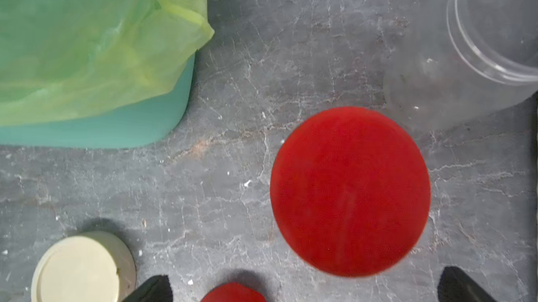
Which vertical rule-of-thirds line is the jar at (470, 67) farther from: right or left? left
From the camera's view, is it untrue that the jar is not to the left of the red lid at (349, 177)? no
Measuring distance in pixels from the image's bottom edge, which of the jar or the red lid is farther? the jar
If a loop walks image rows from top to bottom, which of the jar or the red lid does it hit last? the red lid
